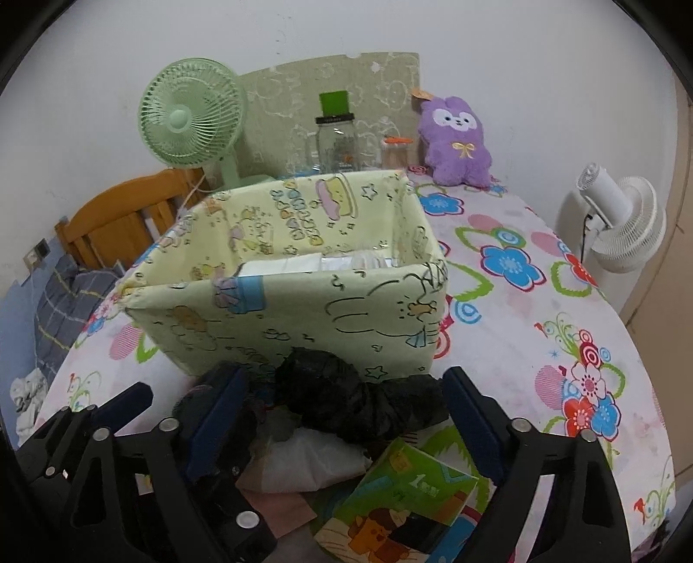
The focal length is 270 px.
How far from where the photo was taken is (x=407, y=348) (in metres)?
0.142

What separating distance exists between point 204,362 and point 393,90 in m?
0.605

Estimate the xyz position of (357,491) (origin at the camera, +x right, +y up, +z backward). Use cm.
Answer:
(0.6, -9.6, -10.7)

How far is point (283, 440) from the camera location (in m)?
0.135

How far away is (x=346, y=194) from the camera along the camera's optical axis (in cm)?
23.0

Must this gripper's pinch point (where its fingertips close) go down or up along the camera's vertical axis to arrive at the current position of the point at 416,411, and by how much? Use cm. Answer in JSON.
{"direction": "down", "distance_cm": 2.4}

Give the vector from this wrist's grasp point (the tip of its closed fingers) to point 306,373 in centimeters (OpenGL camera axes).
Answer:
(-2.0, -0.2, 0.1)

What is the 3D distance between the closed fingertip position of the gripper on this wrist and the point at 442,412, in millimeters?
59

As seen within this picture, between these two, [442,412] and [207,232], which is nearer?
[442,412]

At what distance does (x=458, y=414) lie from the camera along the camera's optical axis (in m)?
0.093

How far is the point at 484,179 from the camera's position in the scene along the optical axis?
0.421 m

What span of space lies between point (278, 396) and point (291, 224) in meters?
0.167

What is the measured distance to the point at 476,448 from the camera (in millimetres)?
74

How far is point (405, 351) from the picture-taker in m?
0.143

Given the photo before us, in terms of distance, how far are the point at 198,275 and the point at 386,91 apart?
0.536 meters

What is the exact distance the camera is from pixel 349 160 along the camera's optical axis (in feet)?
1.455

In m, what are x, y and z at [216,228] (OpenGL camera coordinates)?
(-0.129, 0.069, -0.240)

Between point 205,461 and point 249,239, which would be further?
point 249,239

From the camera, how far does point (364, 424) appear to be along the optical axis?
0.404ft

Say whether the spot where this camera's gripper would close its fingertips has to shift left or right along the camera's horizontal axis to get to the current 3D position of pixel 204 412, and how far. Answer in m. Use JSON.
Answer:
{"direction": "left", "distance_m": 0.049}

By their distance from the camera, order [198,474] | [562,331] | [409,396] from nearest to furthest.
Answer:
[198,474], [409,396], [562,331]

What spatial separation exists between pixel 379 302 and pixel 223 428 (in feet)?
0.273

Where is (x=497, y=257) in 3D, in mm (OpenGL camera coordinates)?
(175, 45, -267)

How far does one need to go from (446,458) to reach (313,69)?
67.2 cm

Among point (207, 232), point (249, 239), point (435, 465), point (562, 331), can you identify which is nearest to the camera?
point (435, 465)

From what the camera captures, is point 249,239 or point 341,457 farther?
point 249,239

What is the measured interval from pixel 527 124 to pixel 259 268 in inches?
26.99
